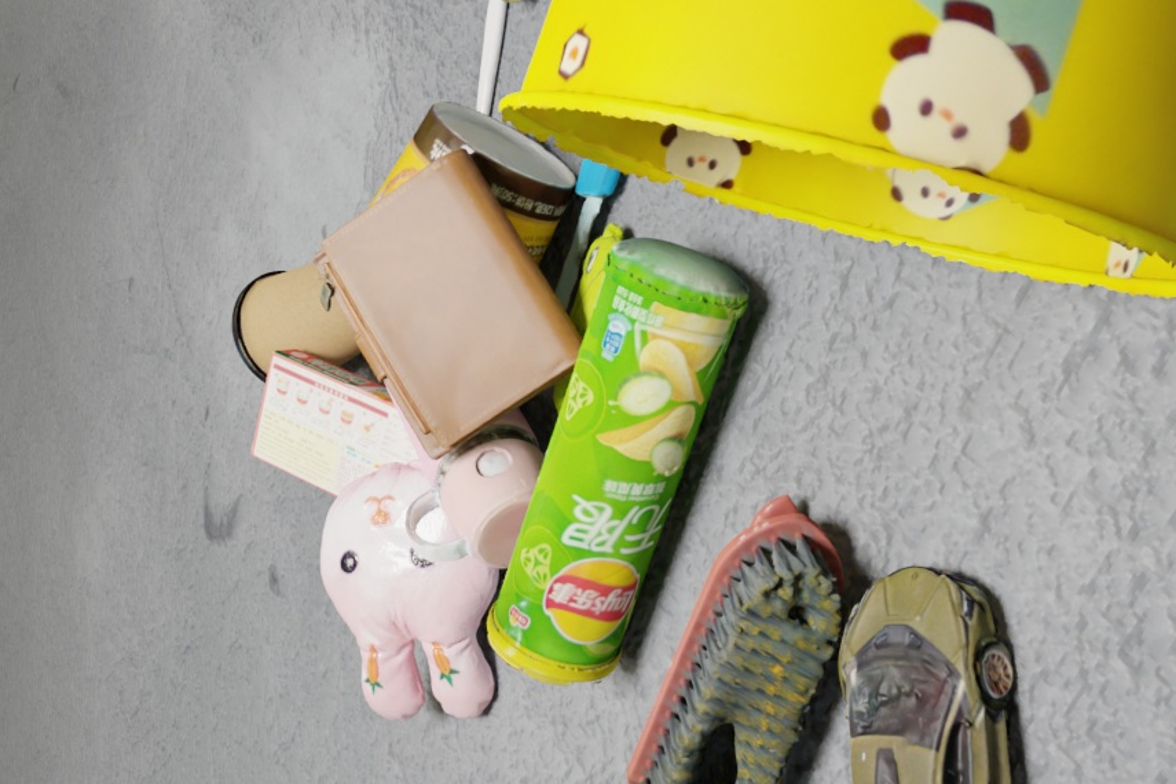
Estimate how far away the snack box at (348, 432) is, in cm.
83.3
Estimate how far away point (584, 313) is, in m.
0.659
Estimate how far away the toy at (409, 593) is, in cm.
76.5
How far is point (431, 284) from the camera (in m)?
0.643
